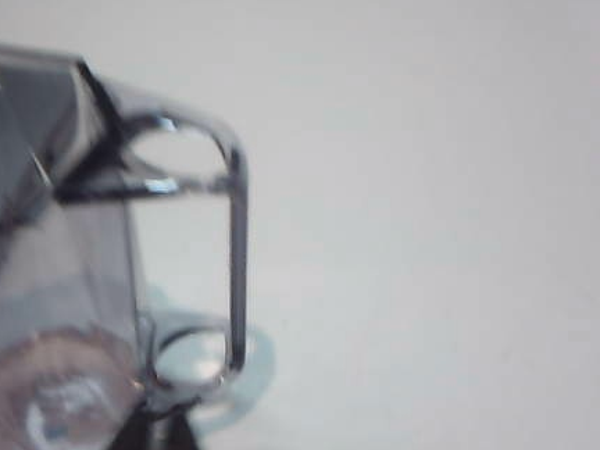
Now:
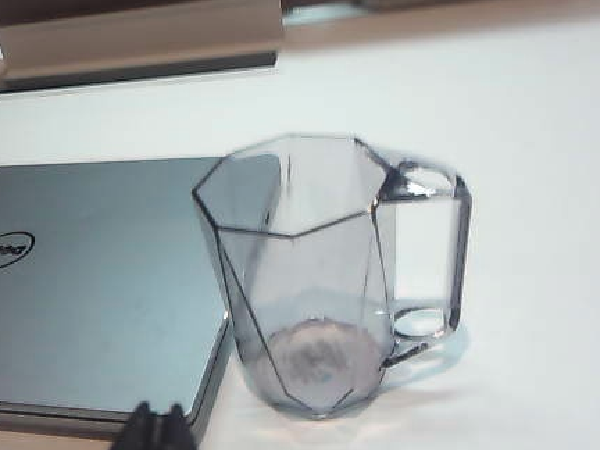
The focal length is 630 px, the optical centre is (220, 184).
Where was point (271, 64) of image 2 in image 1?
out of view
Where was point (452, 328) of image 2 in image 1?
[234, 371]
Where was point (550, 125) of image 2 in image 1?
[452, 44]
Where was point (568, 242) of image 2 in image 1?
[442, 218]
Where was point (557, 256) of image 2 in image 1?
[424, 238]
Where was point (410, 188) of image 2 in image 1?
[130, 177]
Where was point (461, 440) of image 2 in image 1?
out of view
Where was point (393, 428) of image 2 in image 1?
out of view
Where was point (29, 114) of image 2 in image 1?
out of view
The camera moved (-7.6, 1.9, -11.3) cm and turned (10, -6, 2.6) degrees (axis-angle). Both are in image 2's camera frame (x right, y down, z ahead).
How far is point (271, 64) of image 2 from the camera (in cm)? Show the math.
Match in image 1: out of view, so can't triangulate
Depth ≈ 67.5 cm
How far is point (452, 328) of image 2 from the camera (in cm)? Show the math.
Match in image 1: (234, 371)
Lens distortion: small
With the camera's turn undone = (234, 371) rotated by (-10, 6, -2.6) degrees = (316, 498)
Disparity in y = 498 − 328 = 170 px
Pixels from centre = 498 − 184 = 314 px
Depth = (focal length × move down − pixels from centre × move ahead) / disparity = (630 × 1.9 − 314 × (-11.3)) / 170 = (1197 − (-3548.2)) / 170 = 4745.2 / 170 = 27.9 cm
